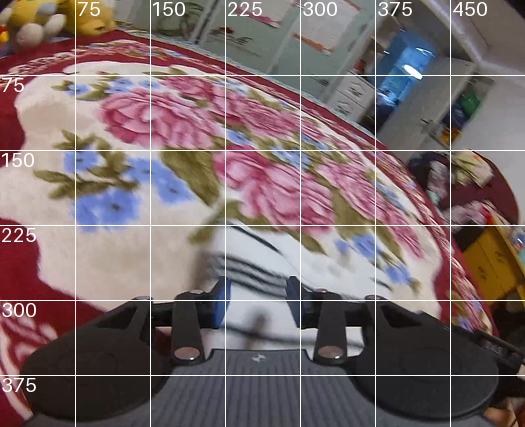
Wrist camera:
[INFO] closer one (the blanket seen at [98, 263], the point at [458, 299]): the blanket seen at [98, 263]
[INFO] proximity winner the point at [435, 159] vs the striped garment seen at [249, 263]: the striped garment seen at [249, 263]
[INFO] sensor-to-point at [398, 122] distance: 2.637 meters
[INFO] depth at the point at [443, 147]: 2.036 meters
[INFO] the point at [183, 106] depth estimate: 0.467 meters
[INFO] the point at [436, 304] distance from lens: 0.394 meters
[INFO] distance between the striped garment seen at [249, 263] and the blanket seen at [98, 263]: 0.139 meters
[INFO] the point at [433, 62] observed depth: 2.070 meters
